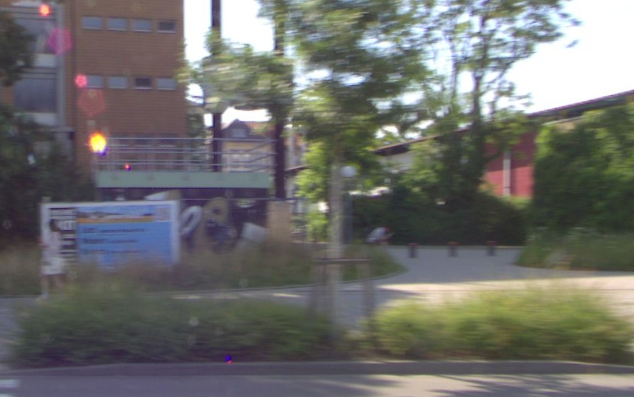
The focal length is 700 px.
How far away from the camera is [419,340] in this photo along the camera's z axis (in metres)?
8.46

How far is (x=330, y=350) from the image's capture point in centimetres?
882

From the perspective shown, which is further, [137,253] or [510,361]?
[137,253]

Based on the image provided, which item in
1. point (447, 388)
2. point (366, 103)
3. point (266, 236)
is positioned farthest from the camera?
point (266, 236)

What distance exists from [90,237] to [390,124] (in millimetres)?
10414

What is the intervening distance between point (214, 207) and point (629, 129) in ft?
67.7

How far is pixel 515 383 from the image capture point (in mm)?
7904

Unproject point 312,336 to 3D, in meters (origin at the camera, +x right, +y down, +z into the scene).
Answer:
(-0.07, 1.55, 8.27)

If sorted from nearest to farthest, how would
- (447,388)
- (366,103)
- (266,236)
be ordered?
1. (447,388)
2. (366,103)
3. (266,236)

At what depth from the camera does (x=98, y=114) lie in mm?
44046

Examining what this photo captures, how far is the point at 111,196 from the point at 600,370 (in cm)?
1284

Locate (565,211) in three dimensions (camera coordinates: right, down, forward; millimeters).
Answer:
(10783, 646, 34394)

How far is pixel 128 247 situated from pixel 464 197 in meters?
29.3

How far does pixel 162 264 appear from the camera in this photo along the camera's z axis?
52.0 feet

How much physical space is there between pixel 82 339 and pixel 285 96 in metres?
3.74

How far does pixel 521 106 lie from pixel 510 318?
39478mm

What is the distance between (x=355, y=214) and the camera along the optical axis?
45104 millimetres

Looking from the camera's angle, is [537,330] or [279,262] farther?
[279,262]

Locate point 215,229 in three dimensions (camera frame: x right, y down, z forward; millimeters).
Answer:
(-2737, 788, 18656)

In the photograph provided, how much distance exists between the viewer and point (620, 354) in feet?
29.3

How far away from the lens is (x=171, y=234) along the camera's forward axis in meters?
17.3

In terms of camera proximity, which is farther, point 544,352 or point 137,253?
point 137,253

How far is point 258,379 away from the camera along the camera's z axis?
7.66 metres
